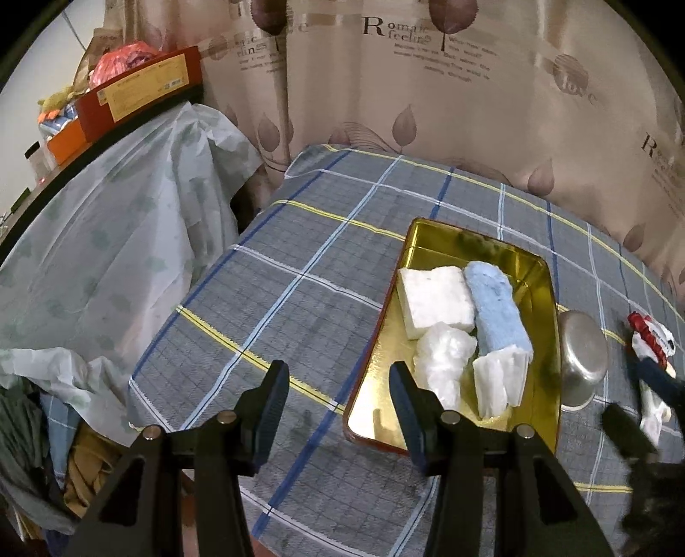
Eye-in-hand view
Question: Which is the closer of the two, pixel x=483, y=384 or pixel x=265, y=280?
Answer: It looks like pixel x=483, y=384 is nearer.

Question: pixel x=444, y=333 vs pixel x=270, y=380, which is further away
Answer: I think pixel x=444, y=333.

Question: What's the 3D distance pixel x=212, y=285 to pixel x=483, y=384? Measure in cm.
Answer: ~30 cm

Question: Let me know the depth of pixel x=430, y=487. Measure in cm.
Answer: 16 cm from the camera.

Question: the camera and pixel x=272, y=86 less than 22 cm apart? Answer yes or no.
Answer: No

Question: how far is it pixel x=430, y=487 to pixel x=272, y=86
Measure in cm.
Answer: That's roughly 61 cm.

